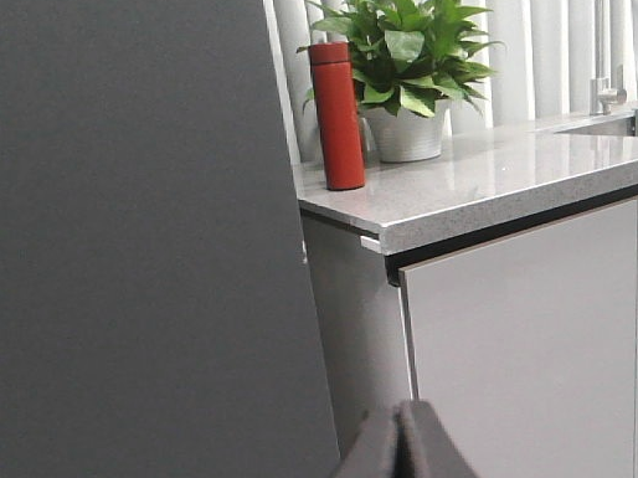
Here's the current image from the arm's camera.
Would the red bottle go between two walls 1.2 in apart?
No.
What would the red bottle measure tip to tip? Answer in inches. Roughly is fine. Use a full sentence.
The longest measurement of the red bottle is around 9 in.
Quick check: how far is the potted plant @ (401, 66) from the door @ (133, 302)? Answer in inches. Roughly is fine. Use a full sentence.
Measured in 3D, the distance from the potted plant to the door is 28 in.
